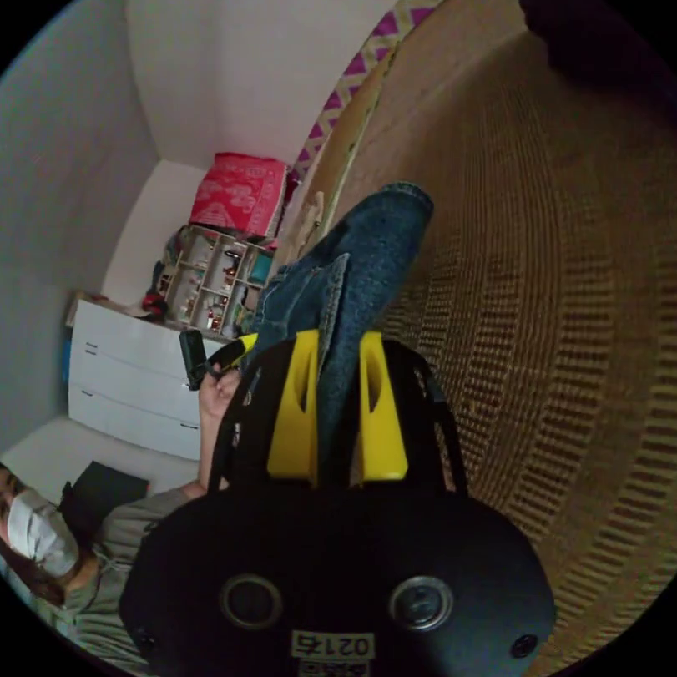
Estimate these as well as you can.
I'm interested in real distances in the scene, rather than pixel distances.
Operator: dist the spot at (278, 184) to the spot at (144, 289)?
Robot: 1.87 m.
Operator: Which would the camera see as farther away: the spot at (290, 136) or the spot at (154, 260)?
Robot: The spot at (154, 260).
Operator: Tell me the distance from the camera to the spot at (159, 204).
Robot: 2.00 m.
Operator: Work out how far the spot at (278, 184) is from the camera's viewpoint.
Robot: 2.04 m.
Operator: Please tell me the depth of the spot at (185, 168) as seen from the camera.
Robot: 2.00 m.
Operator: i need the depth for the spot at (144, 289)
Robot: 2.10 m.
